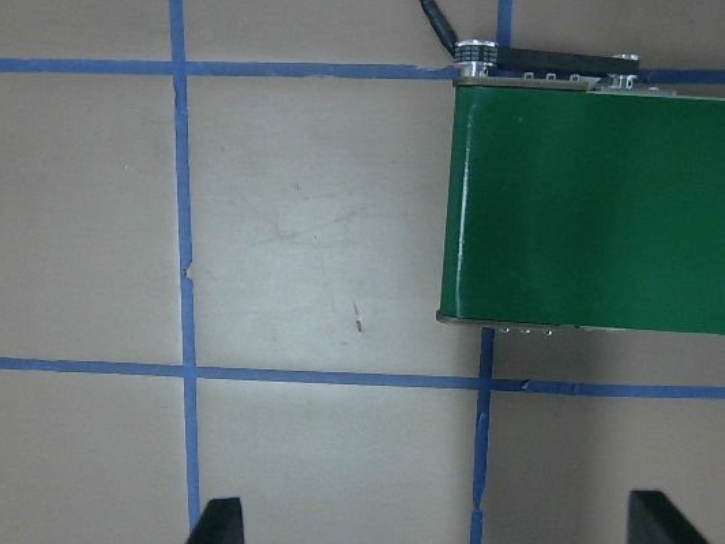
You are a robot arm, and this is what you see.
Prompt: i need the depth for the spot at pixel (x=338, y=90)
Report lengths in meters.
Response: 0.469

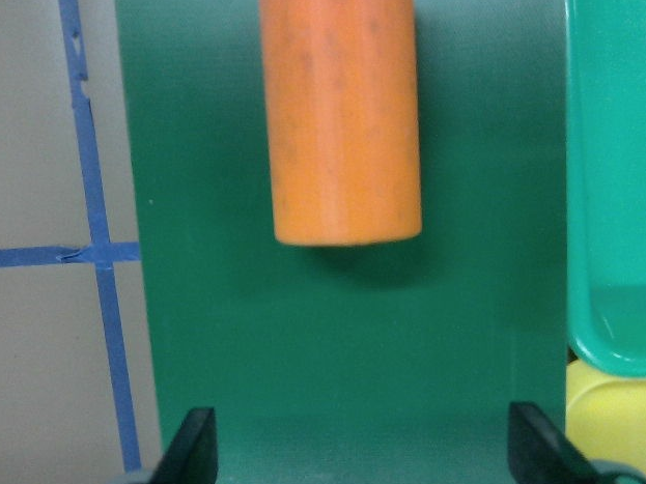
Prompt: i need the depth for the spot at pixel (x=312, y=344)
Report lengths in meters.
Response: 0.173

